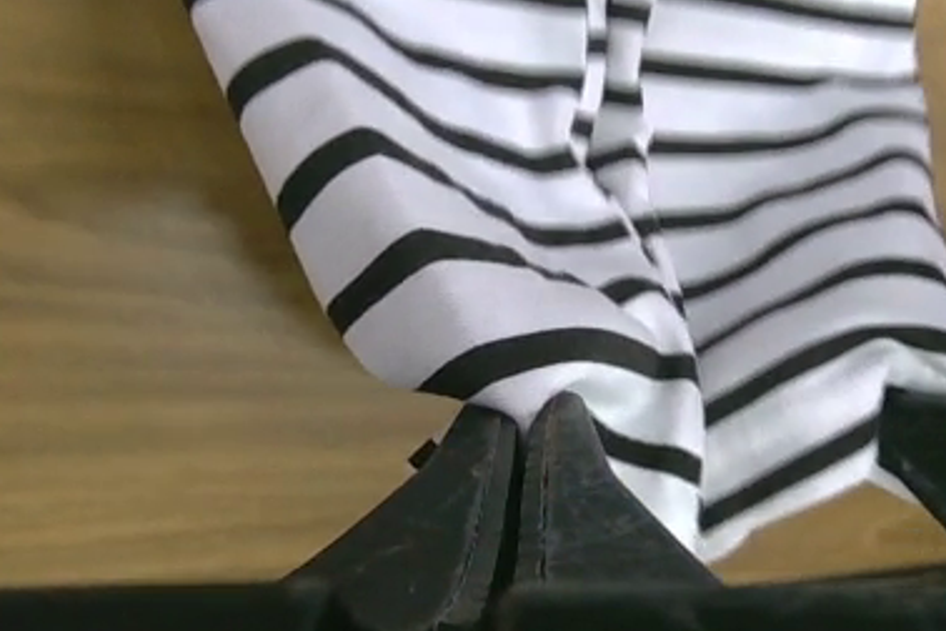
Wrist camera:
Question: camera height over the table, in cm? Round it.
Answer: The camera is 19 centimeters above the table.

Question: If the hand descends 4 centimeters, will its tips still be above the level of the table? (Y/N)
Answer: Y

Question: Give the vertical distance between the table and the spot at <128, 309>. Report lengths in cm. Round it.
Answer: Measured up from the table, the spot at <128, 309> is at 0 centimeters.

